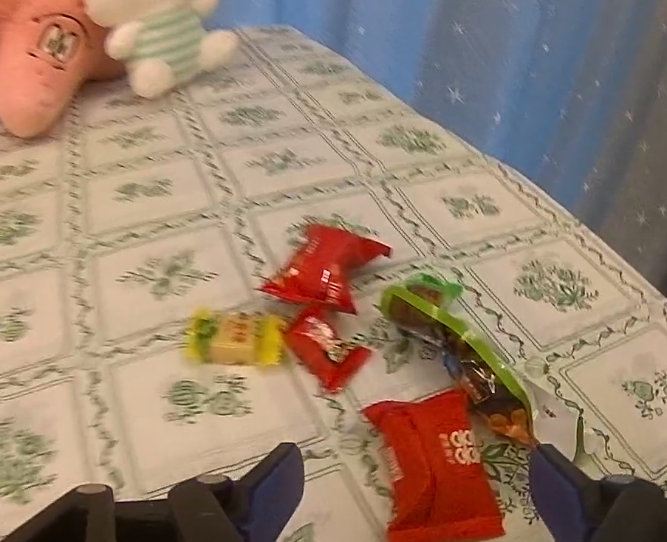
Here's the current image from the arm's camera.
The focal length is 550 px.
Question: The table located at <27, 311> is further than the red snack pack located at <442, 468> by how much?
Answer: 79 millimeters, approximately.

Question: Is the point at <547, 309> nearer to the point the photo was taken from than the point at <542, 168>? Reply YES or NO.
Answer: YES

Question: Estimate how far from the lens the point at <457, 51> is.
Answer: About 790 millimeters.

